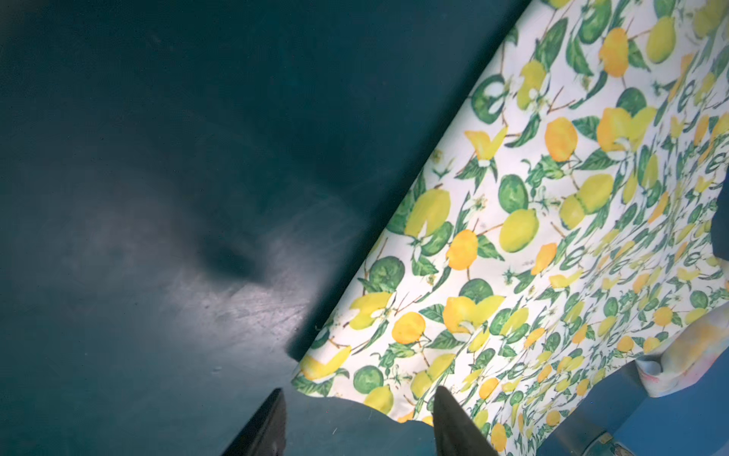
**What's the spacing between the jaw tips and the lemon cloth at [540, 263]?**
approximately 14.9 centimetres

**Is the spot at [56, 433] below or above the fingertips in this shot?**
below

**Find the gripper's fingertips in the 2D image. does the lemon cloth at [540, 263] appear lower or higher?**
higher

